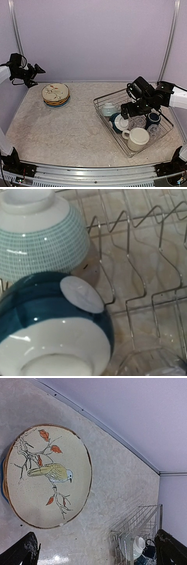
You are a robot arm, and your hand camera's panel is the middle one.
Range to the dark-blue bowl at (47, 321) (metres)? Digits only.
0.127
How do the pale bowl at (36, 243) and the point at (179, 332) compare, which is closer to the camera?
pale bowl at (36, 243)
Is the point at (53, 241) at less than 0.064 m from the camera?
no
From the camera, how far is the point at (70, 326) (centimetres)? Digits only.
13.1
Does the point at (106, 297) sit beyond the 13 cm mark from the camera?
yes
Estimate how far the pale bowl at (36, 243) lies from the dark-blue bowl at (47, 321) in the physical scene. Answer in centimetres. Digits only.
6.4
